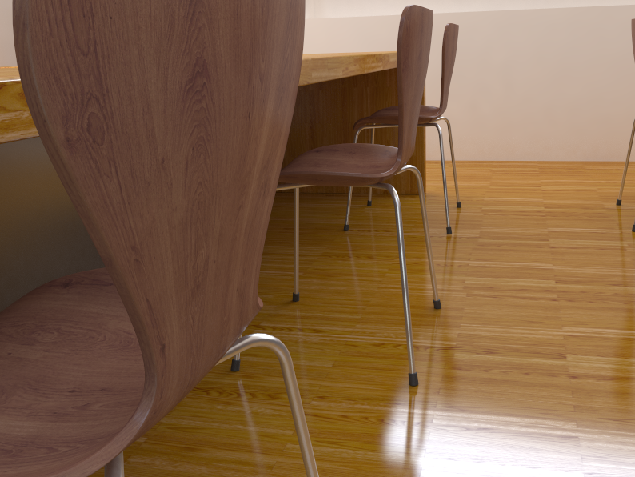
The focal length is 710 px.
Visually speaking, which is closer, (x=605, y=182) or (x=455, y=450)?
(x=455, y=450)

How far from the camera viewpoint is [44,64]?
302mm

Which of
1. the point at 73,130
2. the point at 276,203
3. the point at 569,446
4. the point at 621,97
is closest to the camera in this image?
the point at 73,130

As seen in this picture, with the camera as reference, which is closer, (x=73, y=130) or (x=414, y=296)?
(x=73, y=130)

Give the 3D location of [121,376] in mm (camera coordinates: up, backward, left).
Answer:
(-111, -586, 158)

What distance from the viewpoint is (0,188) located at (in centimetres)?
159

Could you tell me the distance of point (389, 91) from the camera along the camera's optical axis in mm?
2952

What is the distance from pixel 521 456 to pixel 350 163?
0.74 meters

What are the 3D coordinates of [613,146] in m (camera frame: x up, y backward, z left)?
(0.49, -3.65, -1.55)

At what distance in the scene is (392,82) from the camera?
9.64 feet

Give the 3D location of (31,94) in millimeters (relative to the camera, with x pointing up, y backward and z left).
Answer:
(62, -305, 122)

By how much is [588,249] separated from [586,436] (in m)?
1.12

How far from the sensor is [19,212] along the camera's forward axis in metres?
1.66

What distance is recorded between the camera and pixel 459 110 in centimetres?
382

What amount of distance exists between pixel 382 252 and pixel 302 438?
1507mm

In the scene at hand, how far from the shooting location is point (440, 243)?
2.28 metres

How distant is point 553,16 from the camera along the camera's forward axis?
141 inches

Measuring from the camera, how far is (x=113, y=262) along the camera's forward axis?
381mm

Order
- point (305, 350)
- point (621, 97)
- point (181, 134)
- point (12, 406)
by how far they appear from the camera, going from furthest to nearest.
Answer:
point (621, 97) → point (305, 350) → point (12, 406) → point (181, 134)

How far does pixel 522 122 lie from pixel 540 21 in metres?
0.53

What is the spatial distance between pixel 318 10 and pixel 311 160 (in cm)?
274

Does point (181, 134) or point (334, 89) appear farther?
point (334, 89)

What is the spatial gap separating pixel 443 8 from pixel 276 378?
306cm
